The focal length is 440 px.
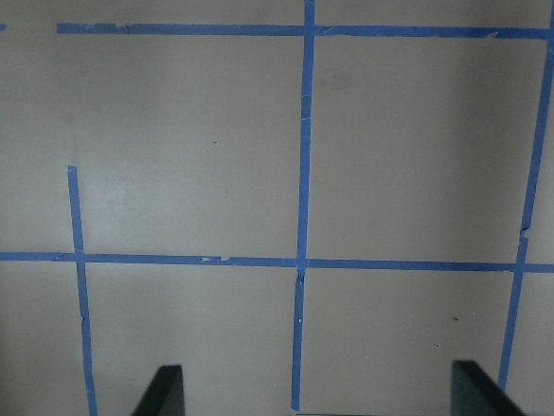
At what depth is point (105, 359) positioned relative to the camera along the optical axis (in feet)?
1.706

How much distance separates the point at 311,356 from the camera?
51.0 centimetres

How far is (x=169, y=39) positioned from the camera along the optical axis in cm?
44.1

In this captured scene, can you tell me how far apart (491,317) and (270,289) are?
251 millimetres

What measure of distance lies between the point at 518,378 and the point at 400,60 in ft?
1.272

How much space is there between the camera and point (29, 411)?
1.768 ft

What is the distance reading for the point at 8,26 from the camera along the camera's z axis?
0.444m

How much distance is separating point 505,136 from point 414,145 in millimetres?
93

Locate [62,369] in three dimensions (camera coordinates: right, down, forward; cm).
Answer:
(-25.6, 19.2, 52.5)

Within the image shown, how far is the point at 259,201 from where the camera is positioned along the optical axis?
473mm

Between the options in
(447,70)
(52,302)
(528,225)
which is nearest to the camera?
(447,70)

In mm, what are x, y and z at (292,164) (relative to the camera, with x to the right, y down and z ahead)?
(16, -46, 463)

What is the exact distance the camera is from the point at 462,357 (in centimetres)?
50.4

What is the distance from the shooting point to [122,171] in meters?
0.471

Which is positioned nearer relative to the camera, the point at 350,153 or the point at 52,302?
the point at 350,153

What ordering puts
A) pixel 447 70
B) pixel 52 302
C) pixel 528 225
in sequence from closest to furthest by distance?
pixel 447 70 → pixel 528 225 → pixel 52 302

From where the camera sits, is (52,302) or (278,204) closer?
(278,204)

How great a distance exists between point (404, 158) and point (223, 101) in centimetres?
19.6

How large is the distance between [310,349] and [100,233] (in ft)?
0.885

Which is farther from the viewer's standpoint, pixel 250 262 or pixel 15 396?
pixel 15 396

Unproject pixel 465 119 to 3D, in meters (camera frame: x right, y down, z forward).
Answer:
(0.192, -0.090, 0.448)

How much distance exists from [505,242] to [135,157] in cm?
40.6

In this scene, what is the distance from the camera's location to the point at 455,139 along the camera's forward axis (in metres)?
0.452
